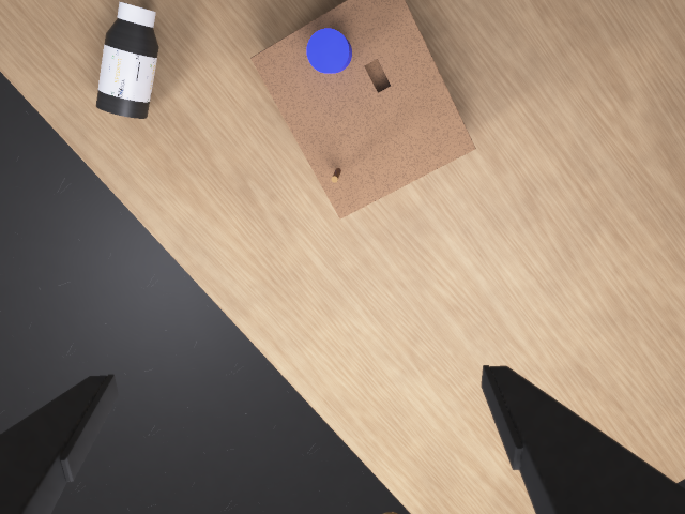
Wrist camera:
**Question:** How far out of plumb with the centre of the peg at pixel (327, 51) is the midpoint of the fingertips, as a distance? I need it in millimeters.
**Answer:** 88

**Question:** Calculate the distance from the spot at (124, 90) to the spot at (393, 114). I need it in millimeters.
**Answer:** 233

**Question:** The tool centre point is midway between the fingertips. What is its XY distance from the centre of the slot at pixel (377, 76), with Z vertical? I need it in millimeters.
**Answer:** 71

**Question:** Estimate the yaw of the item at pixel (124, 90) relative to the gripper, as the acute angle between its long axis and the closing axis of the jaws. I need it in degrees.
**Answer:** 74

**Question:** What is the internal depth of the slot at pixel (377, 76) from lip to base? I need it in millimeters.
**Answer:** 13

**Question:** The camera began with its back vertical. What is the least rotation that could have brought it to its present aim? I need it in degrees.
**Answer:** 72

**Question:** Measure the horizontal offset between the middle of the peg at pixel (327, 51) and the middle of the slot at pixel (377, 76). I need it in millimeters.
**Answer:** 39

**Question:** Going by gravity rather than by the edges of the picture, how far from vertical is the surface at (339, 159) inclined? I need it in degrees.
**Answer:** 90

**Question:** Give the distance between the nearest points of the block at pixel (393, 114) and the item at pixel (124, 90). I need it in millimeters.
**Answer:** 93

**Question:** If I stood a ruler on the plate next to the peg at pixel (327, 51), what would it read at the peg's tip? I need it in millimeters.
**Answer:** 46

